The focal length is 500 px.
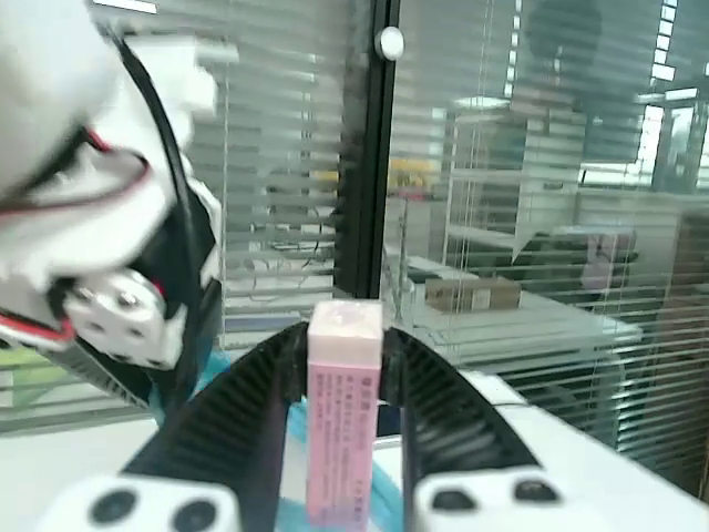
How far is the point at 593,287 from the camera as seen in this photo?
877 mm

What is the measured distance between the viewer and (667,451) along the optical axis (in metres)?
1.027

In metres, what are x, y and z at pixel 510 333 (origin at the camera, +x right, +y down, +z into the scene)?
(0.239, 0.110, 0.828)

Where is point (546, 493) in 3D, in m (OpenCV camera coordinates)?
(0.027, 0.034, 0.075)

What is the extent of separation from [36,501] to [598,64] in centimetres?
89.7

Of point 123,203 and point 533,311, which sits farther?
point 533,311

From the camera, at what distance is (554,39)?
743 mm

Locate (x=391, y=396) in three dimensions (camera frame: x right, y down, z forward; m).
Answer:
(0.006, 0.032, 0.124)

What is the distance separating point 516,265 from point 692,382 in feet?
1.732

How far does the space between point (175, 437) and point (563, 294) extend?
0.850 meters

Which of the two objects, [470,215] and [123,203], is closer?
[123,203]

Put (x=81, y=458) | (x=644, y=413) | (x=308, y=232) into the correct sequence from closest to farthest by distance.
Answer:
(x=81, y=458) → (x=308, y=232) → (x=644, y=413)

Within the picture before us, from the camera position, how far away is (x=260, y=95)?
2.030 feet

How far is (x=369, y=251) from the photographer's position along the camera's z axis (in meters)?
0.690

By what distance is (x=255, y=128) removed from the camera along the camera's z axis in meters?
0.626

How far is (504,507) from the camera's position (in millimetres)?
73

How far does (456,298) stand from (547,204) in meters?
0.215

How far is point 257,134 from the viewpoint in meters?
0.629

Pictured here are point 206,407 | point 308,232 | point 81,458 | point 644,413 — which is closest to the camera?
point 206,407

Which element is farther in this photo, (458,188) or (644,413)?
(644,413)

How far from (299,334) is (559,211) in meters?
0.772

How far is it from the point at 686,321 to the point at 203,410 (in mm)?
1102

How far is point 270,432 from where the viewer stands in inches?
3.82
